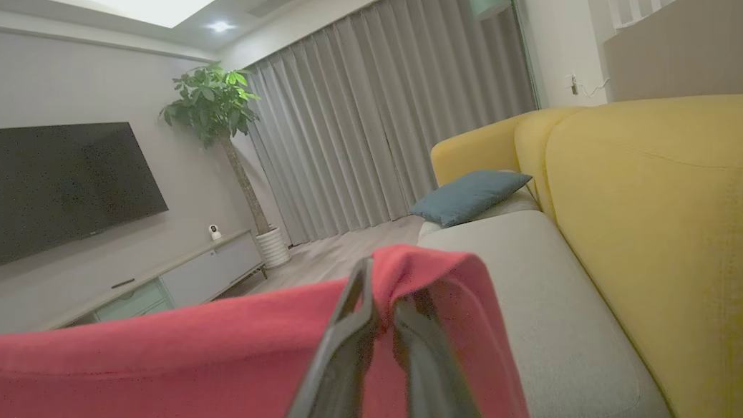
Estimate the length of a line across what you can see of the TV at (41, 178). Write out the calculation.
Real span ≈ 70.7 cm
Edges: (24, 127), (62, 243)
Span in the image = √((62 − 24)² + (243 − 127)²) = 122 px
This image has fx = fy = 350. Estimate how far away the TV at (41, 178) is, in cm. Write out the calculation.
Distance = focal length × real span / span in the image = 350 × 70.7 / 122 = 202.8 cm
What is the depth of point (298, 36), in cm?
351.8
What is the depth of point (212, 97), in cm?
299.9
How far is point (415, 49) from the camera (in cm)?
330.3
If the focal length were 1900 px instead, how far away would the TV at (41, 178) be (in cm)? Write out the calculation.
Distance = focal length × real span / span in the image = 1900 × 70.7 / 122 = 1101.1 cm
